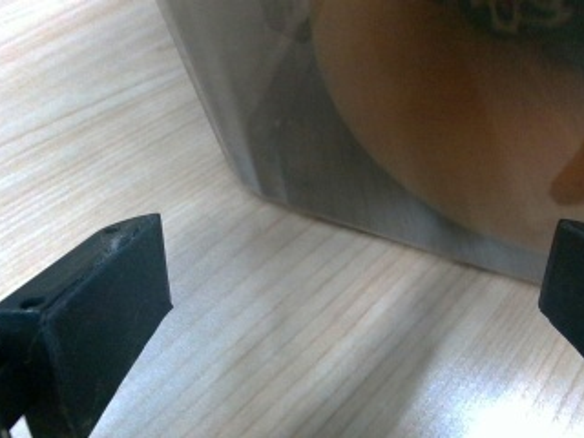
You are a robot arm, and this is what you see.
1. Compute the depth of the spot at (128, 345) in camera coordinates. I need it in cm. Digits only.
7.9
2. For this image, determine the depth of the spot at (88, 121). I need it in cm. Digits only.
17.2
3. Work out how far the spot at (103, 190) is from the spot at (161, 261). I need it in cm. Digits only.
8.2
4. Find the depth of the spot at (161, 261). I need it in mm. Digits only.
90
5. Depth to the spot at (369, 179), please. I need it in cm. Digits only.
11.8
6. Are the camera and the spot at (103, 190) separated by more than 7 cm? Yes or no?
Yes
